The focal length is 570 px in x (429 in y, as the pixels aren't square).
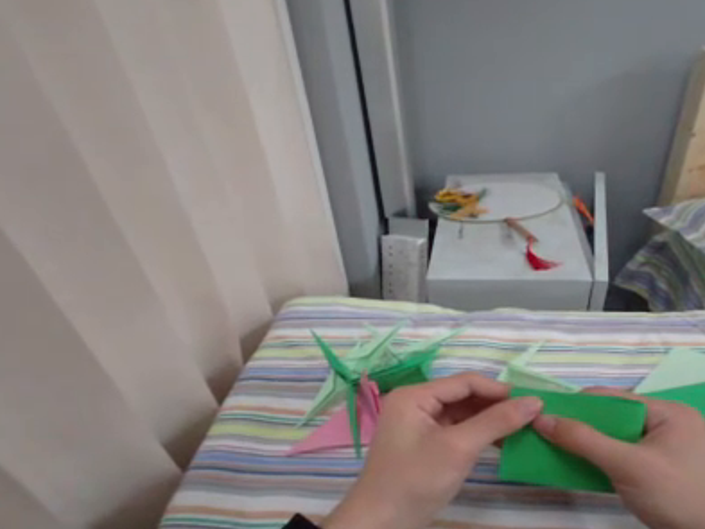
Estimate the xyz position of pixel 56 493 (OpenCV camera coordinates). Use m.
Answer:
(-0.149, 0.155, 0.303)

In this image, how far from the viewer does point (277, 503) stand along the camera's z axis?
38.2 cm

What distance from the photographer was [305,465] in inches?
16.00

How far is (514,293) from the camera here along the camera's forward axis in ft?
2.588

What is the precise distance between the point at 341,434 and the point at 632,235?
1.098 m

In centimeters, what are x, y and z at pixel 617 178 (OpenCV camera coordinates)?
(58.7, -25.1, 120.6)

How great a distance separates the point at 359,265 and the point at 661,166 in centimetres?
74.2

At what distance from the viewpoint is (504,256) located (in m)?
0.849

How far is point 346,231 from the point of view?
886 millimetres

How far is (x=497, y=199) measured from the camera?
1.041m

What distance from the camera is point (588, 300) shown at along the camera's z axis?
30.74 inches

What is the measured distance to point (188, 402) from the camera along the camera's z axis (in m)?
0.440

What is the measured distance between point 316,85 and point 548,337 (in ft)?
1.650

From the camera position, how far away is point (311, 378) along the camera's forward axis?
0.488 metres

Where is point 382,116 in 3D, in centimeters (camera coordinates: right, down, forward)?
(5.2, -31.4, 91.3)
